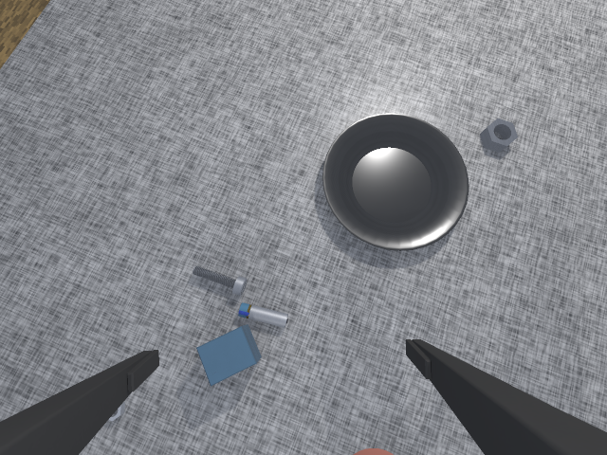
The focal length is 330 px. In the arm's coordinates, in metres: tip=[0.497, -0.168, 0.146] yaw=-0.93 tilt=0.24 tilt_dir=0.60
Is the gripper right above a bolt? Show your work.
Bolt: pixel (222, 280)
Where the gripper would land: (292, 324)
Error right in the picture ≈ -0.071 m
Error up in the picture ≈ 0.048 m
Picture right, in the arm's axes = (cos(yaw), sin(yaw)) = (cos(-0.93), sin(-0.93)) = (0.598, -0.802)
Picture up, in the arm's axes = (-sin(yaw), cos(yaw)) = (0.802, 0.598)
Move = error right × picture right + error up × picture up = -0.071 × (0.598, -0.802) + 0.048 × (0.802, 0.598) = (-0.004, 0.086) m
Target = tip + move = (0.497, -0.168) + (-0.004, 0.086) = (0.493, -0.082) m
Distance to move = √((-0.004)² + 0.086²) = 0.086 m
Lined up (within 0.02 m)? 0.086 ≥ 0.02, so no
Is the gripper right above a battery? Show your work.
Battery: pixel (263, 315)
Where the gripper would land: (292, 324)
Error right in the picture ≈ -0.029 m
Error up in the picture ≈ 0.011 m
Picture right, in the arm's axes = (cos(yaw), sin(yaw)) = (cos(-0.93), sin(-0.93)) = (0.598, -0.802)
Picture up, in the arm's axes = (-sin(yaw), cos(yaw)) = (0.802, 0.598)
Move = error right × picture right + error up × picture up = -0.029 × (0.598, -0.802) + 0.011 × (0.802, 0.598) = (-0.009, 0.030) m
Target = tip + move = (0.497, -0.168) + (-0.009, 0.030) = (0.488, -0.138) m
Distance to move = √((-0.009)² + 0.030²) = 0.031 m
Lined up (within 0.02 m)? 0.031 ≥ 0.02, so no
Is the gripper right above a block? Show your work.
Block: pixel (229, 354)
Where the gripper would land: (292, 324)
Error right in the picture ≈ -0.058 m
Error up in the picture ≈ -0.022 m
Picture right, in the arm's axes = (cos(yaw), sin(yaw)) = (cos(-0.93), sin(-0.93)) = (0.598, -0.802)
Picture up, in the arm's axes = (-sin(yaw), cos(yaw)) = (0.802, 0.598)
Move = error right × picture right + error up × picture up = -0.058 × (0.598, -0.802) + (-0.022) × (0.802, 0.598) = (-0.052, 0.033) m
Target = tip + move = (0.497, -0.168) + (-0.052, 0.033) = (0.445, -0.135) m
Distance to move = √((-0.052)² + 0.033²) = 0.062 m
Lined up (within 0.02 m)? 0.062 ≥ 0.02, so no
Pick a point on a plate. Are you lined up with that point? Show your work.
Plate: pixel (395, 182)
Where the gripper would land: (292, 324)
Error right in the picture ≈ 0.126 m
Error up in the picture ≈ 0.153 m
Picture right, in the arm's axes = (cos(yaw), sin(yaw)) = (cos(-0.93), sin(-0.93)) = (0.598, -0.802)
Picture up, in the arm's axes = (-sin(yaw), cos(yaw)) = (0.802, 0.598)
Move = error right × picture right + error up × picture up = 0.126 × (0.598, -0.802) + 0.153 × (0.802, 0.598) = (0.198, -0.010) m
Target = tip + move = (0.497, -0.168) + (0.198, -0.010) = (0.695, -0.178) m
Distance to move = √(0.198² + (-0.010)²) = 0.198 m
Lined up (within 0.02 m)? 0.198 ≥ 0.02, so no
